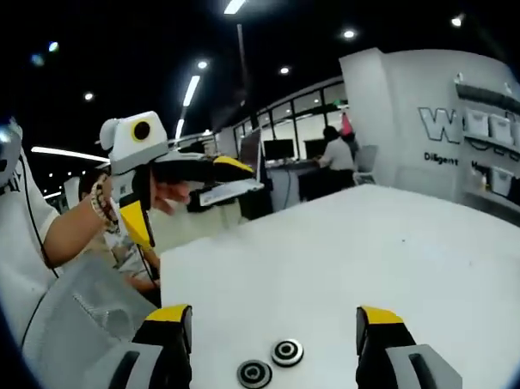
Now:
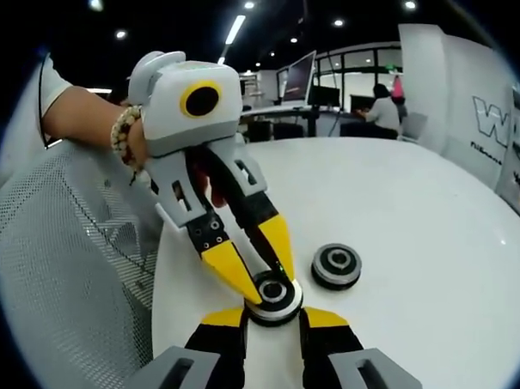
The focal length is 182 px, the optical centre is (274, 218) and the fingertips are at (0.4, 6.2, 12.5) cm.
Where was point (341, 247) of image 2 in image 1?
[288, 341]
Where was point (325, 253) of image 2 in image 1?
[277, 347]
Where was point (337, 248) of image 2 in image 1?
[284, 342]
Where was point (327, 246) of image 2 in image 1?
[278, 342]
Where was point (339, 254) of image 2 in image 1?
[286, 346]
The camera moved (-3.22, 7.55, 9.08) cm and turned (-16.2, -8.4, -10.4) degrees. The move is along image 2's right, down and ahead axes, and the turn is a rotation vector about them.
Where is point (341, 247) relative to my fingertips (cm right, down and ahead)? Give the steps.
In image 1: (288, 341)
Lens distortion: too large to triangulate
Estimated depth ≈ 15.1 cm
Right of the camera ≈ 5.9 cm
Down from the camera ≈ 2.6 cm
Offset = (right, down, depth) - fingertips = (5.9, 2.6, 15.1) - (0.4, 6.2, 12.5) = (5.5, -3.6, 2.6) cm
Would the fingertips close on that exact spot? no
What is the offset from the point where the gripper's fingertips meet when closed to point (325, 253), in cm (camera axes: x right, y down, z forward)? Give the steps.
In image 1: (277, 347)
Lens distortion: too large to triangulate
Estimated depth ≈ 14.8 cm
Right of the camera ≈ 4.3 cm
Down from the camera ≈ 3.0 cm
Offset = (right, down, depth) - fingertips = (4.3, 3.0, 14.8) - (0.4, 6.2, 12.5) = (3.9, -3.2, 2.3) cm
Would the fingertips close on that exact spot? no
